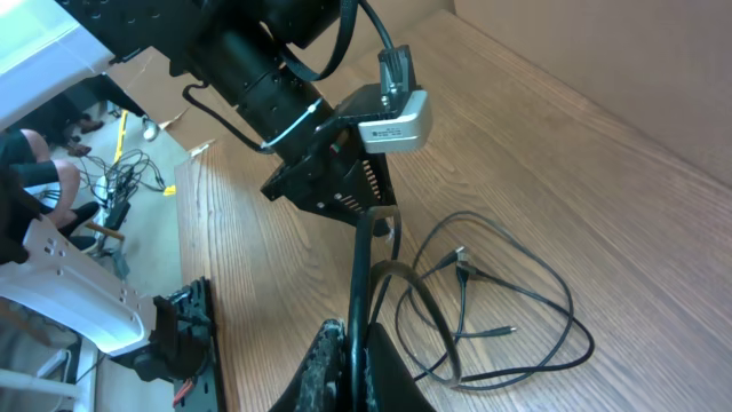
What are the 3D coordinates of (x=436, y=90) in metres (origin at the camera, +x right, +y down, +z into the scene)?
(0.153, -0.236, 0.774)

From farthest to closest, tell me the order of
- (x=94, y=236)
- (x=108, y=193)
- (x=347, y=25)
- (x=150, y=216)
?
(x=108, y=193)
(x=150, y=216)
(x=94, y=236)
(x=347, y=25)

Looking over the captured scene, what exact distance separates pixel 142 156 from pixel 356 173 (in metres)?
2.962

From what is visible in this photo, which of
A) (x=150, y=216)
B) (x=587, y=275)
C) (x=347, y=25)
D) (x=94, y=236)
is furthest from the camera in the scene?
(x=150, y=216)

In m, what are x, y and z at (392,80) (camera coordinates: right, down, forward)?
(0.020, -0.084, 0.252)

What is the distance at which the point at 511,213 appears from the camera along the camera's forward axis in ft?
1.833

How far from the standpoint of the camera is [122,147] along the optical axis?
2920 millimetres

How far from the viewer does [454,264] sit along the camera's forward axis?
0.544 metres

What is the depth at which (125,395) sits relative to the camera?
5.358 feet

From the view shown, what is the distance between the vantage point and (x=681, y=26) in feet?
1.418

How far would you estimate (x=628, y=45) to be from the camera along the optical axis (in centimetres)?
50.7

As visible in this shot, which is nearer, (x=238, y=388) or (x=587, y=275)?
(x=587, y=275)

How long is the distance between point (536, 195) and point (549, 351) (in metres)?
0.230

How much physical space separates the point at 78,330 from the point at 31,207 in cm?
15.1

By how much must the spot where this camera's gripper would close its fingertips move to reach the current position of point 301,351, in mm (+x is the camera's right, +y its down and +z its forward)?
(-91, 185, 455)

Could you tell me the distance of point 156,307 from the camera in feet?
1.581

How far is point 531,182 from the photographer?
22.75 inches

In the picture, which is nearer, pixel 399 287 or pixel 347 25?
pixel 347 25

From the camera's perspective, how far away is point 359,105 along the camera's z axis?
0.252 meters

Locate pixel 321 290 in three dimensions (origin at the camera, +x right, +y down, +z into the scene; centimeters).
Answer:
(-6.6, 13.8, 59.7)

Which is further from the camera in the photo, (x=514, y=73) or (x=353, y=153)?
(x=514, y=73)

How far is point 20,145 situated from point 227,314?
1680 millimetres

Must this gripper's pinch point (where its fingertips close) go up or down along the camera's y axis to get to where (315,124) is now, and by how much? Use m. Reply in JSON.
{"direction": "up", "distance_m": 0.092}

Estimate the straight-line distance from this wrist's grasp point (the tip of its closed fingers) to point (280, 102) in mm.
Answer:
203

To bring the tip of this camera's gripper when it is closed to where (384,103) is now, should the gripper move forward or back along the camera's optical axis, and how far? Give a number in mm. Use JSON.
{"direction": "forward", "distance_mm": 148}

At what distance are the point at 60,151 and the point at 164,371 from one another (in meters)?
3.334

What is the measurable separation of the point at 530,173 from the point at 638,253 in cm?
18.5
